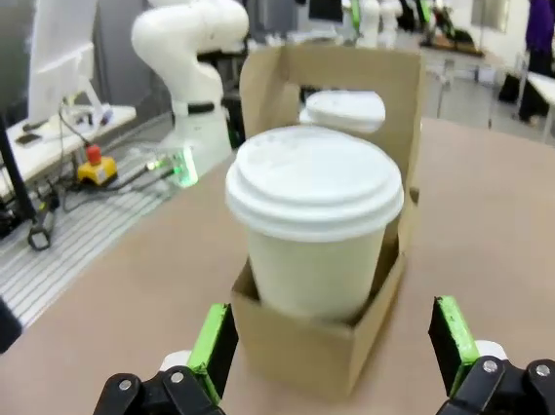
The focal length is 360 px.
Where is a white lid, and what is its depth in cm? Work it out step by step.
Pixel: (304, 182)
Edges: (226, 184), (401, 184)
Apparent size = 401 - 226 = 175 px
Physical size: about 8.5 cm
Distance from the camera = focal length * physical size / apparent size = 360 * 8.5 / 175 = 17.5 cm
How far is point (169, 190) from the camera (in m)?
0.755
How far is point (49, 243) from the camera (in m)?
0.584
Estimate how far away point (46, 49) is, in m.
0.562
